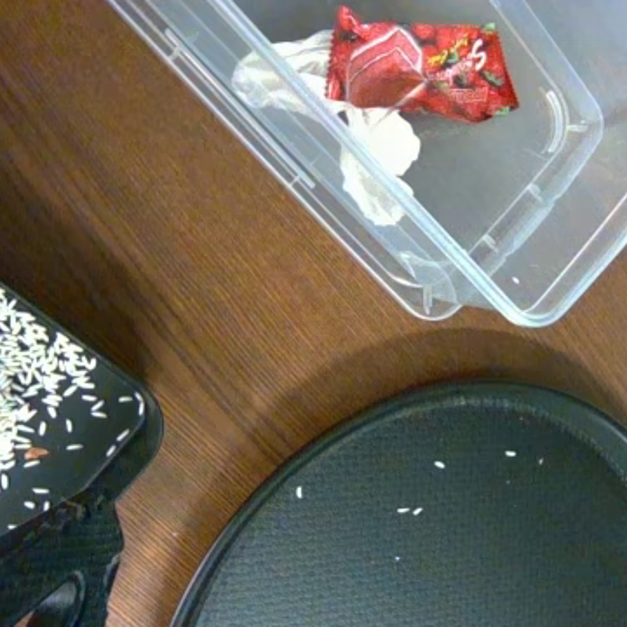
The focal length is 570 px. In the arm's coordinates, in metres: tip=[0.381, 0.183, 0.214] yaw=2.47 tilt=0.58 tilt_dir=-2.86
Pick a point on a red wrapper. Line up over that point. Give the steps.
Red wrapper: at (422, 68)
Where the gripper would land: (249, 377)
Gap right in the picture ≈ 0.085 m
Gap up in the picture ≈ 0.169 m
Picture right, in the arm's axes = (cos(yaw), sin(yaw)) = (cos(2.47), sin(2.47)) = (-0.783, 0.622)
Picture up, in the arm's axes = (-sin(yaw), cos(yaw)) = (-0.622, -0.783)
Move = gap right · picture right + gap up · picture up = 0.085 · (-0.783, 0.622) + 0.169 · (-0.622, -0.783) = (-0.172, -0.079) m
New position = tip + move = (0.381, 0.183) + (-0.172, -0.079) = (0.209, 0.104) m
Distance to move = √((-0.172)² + (-0.079)²) = 0.189 m
Lined up before moving (within 0.02 m)? 0.189 ≥ 0.02, so no
